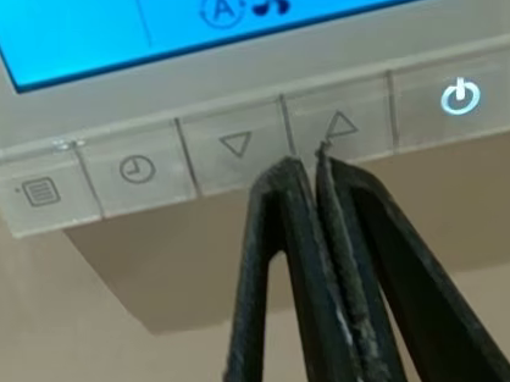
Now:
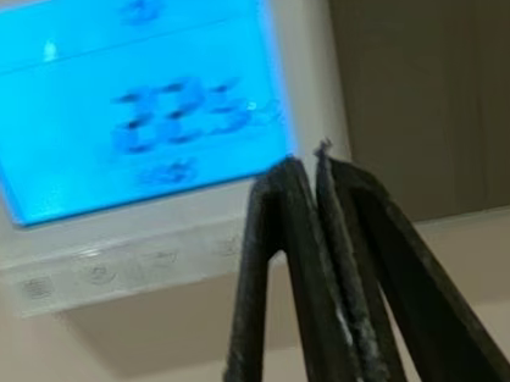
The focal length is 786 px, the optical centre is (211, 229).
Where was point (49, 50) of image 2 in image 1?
out of view
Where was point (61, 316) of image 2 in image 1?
[78, 235]
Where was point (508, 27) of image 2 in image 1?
out of view
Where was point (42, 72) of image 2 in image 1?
out of view
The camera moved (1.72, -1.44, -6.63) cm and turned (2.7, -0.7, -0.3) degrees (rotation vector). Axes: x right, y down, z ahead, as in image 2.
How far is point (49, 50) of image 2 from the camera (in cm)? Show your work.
In image 1: out of view, so can't triangulate
Depth by eye ≈ 15.8 cm
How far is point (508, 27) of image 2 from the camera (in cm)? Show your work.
In image 1: out of view, so can't triangulate
Depth by eye ≈ 16.3 cm
